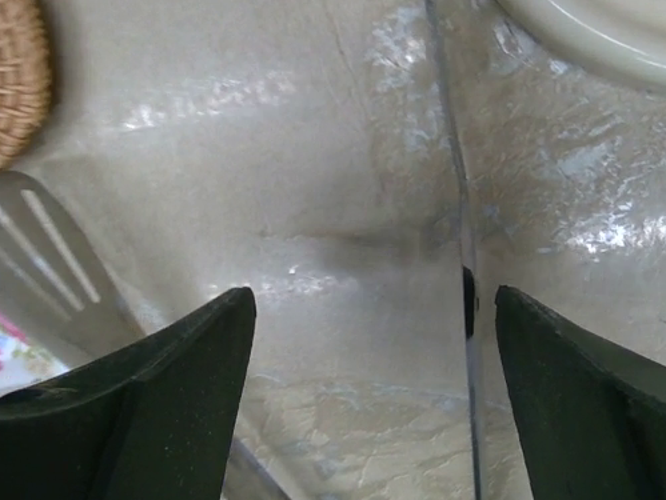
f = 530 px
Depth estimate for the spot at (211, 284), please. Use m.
About 0.191 metres from the camera.
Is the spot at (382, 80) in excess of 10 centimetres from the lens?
yes
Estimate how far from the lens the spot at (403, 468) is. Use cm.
The spot at (403, 468) sits about 19.9 centimetres away.
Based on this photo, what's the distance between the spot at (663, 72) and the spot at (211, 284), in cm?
Looks like 15.5 centimetres.
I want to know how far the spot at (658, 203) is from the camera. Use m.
0.145 metres, roughly.
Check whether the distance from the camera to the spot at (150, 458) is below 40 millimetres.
no
